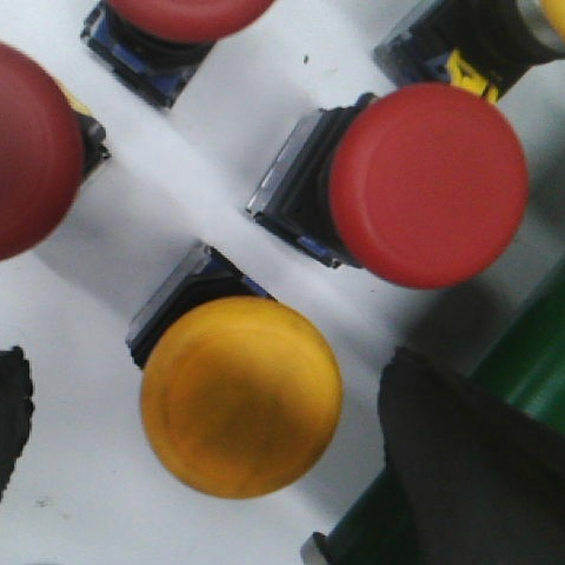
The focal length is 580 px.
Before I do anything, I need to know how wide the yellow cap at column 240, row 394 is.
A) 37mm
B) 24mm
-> A)
